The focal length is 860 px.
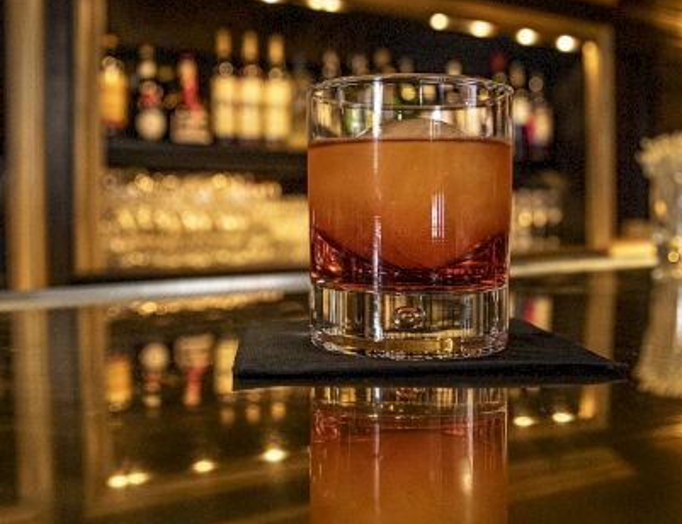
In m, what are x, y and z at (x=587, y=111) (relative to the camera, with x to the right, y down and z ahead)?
(0.82, -0.50, 2.82)

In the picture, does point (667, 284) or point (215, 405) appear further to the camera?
point (667, 284)

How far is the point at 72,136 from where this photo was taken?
1.86 meters

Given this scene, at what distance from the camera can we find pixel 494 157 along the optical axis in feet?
1.44

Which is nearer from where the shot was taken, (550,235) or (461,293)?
(461,293)

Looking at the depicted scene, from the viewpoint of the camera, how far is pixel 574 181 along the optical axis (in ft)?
9.50

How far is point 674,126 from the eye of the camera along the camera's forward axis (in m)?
3.23

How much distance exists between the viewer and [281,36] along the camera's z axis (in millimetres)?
2431

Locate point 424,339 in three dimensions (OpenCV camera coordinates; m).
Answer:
(0.04, 0.04, 0.40)

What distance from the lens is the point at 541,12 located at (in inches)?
103

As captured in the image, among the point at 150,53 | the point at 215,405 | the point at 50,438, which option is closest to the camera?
the point at 50,438

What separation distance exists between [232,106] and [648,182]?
165 centimetres

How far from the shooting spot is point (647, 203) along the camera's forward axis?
122 inches

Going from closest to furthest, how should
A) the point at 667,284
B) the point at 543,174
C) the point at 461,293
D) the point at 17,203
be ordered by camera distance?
the point at 461,293 < the point at 667,284 < the point at 17,203 < the point at 543,174

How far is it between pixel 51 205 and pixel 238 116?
62 centimetres

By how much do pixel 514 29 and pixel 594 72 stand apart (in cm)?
39

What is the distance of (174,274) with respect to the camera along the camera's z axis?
2.02 meters

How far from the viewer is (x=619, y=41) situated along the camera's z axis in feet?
9.63

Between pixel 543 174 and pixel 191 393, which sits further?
pixel 543 174

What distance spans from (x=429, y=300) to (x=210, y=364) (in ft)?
0.36

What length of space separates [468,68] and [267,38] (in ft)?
2.36

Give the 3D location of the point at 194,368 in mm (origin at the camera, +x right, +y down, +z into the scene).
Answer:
(-68, 49, 404)

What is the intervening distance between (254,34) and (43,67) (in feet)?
2.28
